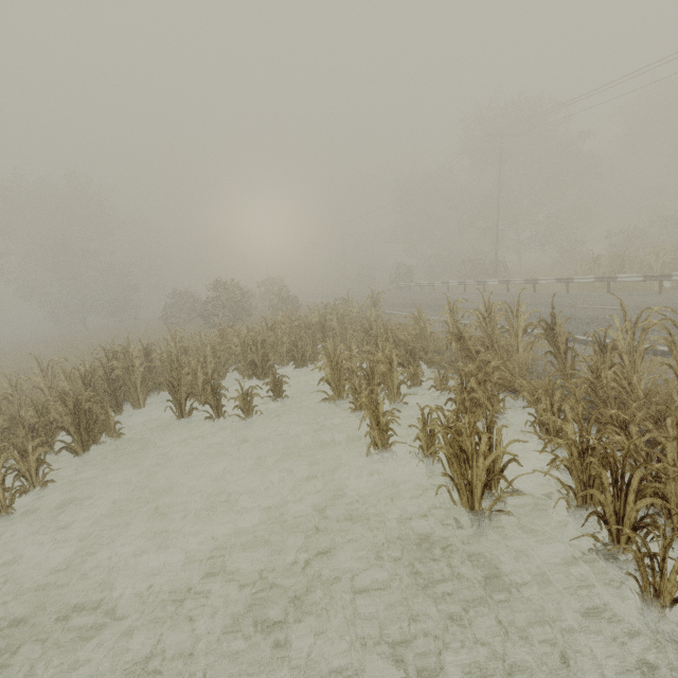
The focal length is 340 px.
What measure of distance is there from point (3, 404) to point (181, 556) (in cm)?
655

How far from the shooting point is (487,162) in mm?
34781

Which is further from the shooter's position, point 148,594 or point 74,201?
point 74,201

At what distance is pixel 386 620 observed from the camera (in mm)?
3613

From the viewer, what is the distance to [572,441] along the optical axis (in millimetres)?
3859

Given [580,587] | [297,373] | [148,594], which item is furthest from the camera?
[297,373]

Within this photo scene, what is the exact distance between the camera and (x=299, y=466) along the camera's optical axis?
6.81 metres

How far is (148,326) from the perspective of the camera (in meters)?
34.6

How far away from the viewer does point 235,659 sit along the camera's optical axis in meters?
3.45

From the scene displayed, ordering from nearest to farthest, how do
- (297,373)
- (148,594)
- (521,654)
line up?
(521,654) < (148,594) < (297,373)

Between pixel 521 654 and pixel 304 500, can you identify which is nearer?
pixel 521 654

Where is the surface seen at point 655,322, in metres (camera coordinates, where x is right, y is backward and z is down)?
(4.36, -4.68, -0.23)

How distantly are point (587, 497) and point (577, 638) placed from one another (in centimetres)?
144

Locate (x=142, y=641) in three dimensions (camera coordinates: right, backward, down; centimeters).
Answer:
(-219, -378, 337)

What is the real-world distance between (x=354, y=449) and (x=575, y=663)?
4.53 metres

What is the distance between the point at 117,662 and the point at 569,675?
4425 millimetres

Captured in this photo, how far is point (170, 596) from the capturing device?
169 inches

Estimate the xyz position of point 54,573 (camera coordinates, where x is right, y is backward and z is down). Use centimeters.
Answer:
(-408, -486, 337)

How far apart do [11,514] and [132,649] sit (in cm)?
402

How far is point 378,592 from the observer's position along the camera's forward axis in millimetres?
3932

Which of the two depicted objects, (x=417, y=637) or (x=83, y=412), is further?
(x=83, y=412)
